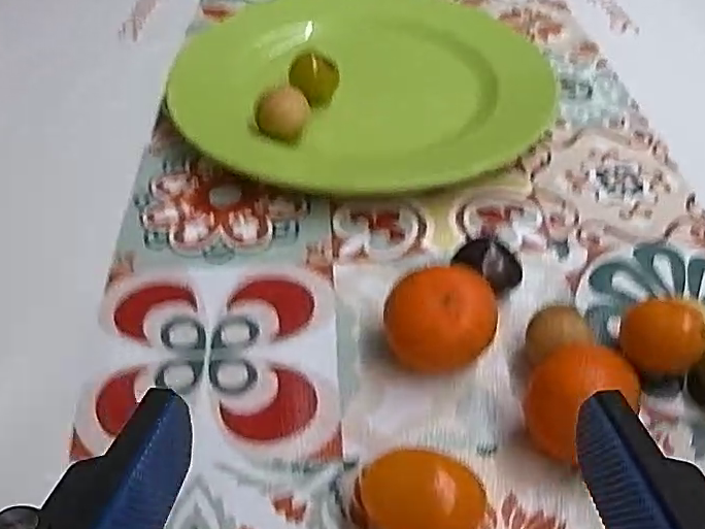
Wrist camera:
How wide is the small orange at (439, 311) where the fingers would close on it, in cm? 4.0 centimetres.
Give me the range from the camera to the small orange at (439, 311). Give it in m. 0.216 metres.
